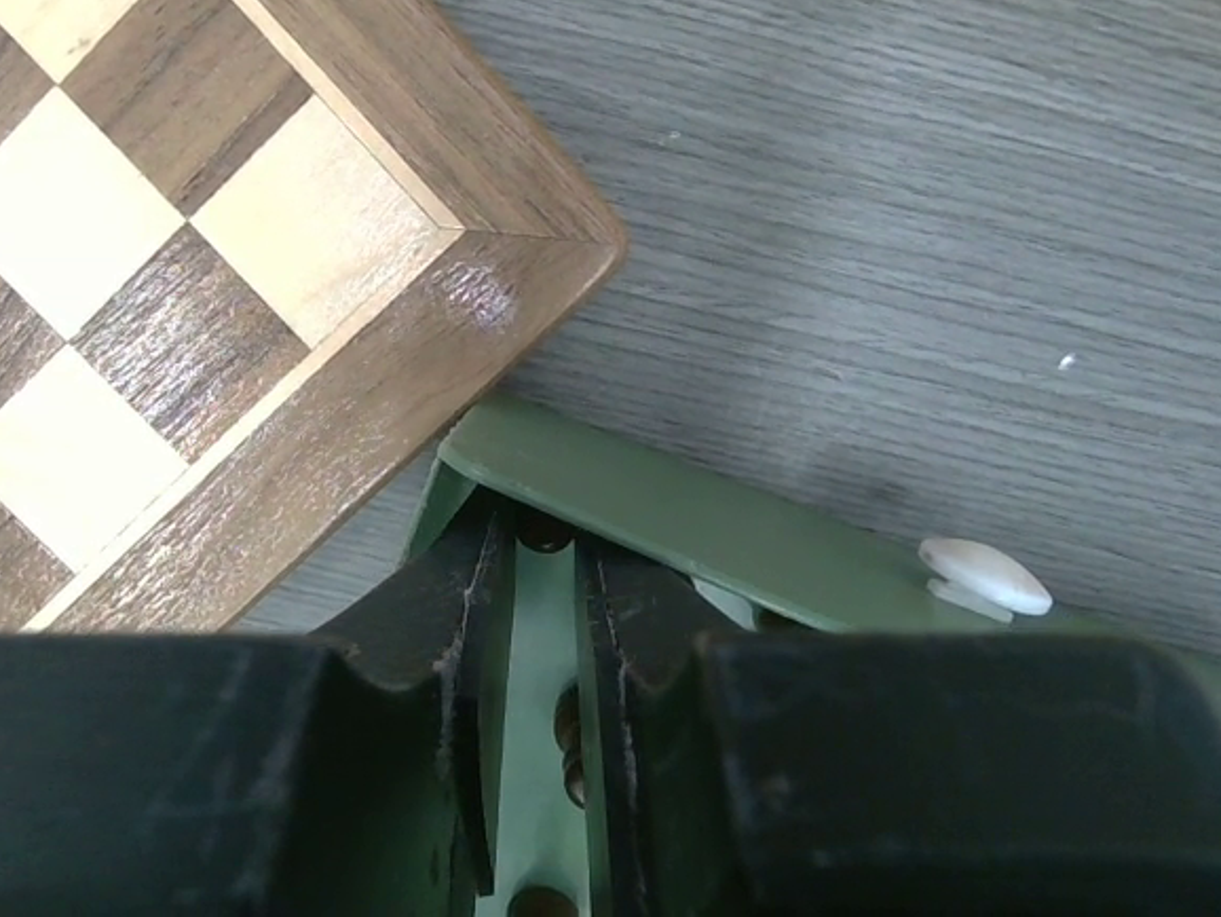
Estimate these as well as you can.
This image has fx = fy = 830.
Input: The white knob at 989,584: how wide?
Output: 0.010 meters
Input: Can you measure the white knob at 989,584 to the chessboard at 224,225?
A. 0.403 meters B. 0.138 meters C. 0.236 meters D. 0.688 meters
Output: B.
